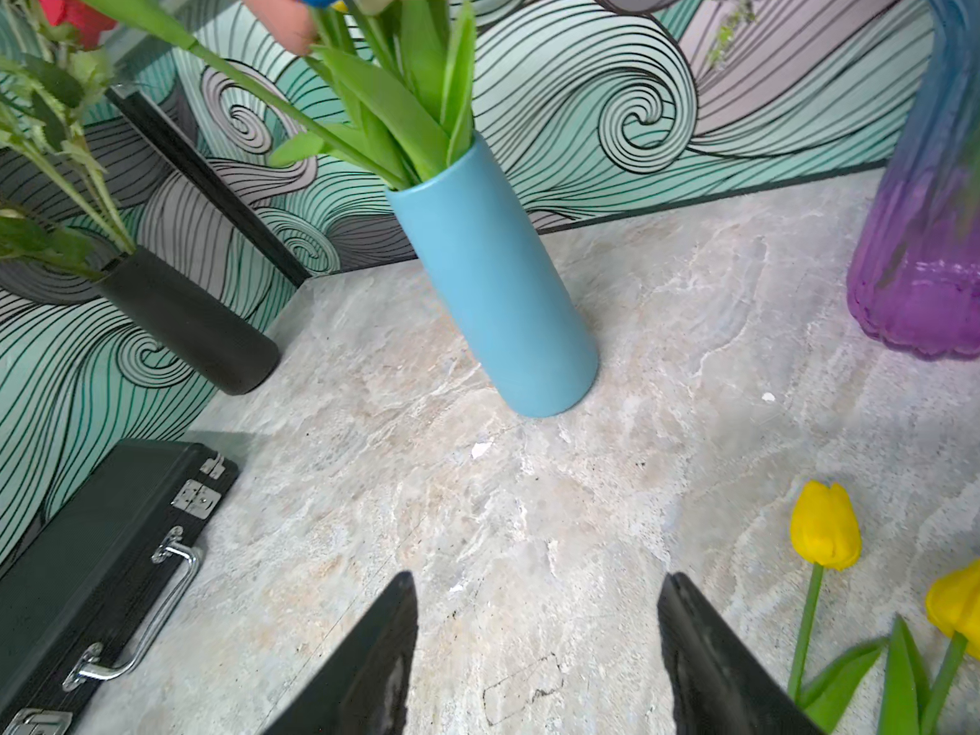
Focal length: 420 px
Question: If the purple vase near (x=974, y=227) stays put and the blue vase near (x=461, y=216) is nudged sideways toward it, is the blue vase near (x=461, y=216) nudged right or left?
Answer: Right.

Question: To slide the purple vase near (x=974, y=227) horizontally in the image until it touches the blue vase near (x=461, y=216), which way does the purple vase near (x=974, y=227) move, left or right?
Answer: Left.

